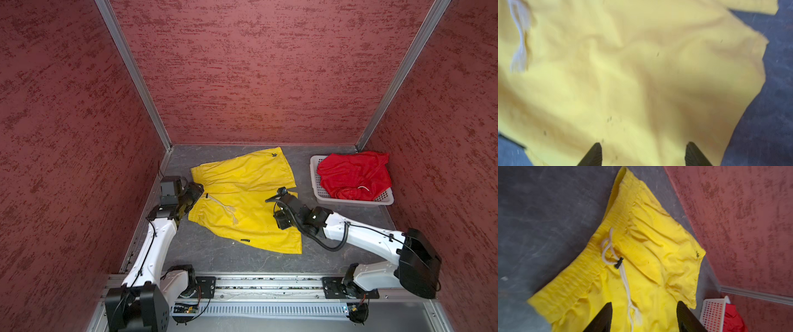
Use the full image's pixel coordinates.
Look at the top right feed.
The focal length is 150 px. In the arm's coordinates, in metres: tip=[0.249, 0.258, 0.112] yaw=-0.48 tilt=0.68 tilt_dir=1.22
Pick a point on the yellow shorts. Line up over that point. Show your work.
Yellow shorts: pixel (616, 43)
Spot straight below the gripper: (647, 127)
Gap right in the image ≈ -0.038 m
Gap up in the image ≈ 0.100 m
Image right, in the arm's axes = (cos(yaw), sin(yaw)) = (cos(-0.48), sin(-0.48)) = (0.887, -0.462)
Image up, in the arm's axes = (-sin(yaw), cos(yaw)) = (0.462, 0.887)
Move = gap right × image right + gap up × image up = -0.038 × (0.887, -0.462) + 0.100 × (0.462, 0.887) = (0.012, 0.106) m
New position = tip + move = (0.249, 0.258) + (0.012, 0.106) = (0.261, 0.364) m
Distance to move = √(0.012² + 0.106²) = 0.107 m
Lined up already (within 0.02 m)? 0.107 ≥ 0.02, so no
